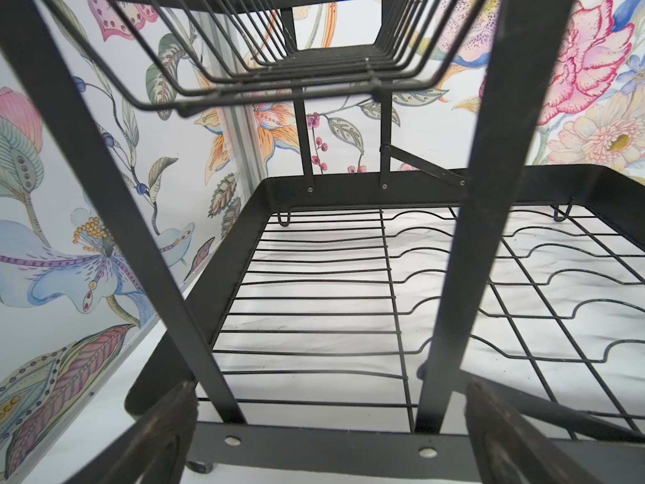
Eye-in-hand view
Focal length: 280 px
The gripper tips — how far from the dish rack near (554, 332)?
23.4cm
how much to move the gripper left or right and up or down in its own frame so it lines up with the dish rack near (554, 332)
right 18.9cm; down 7.9cm
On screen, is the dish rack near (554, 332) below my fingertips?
no
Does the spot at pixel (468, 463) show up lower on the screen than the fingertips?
yes
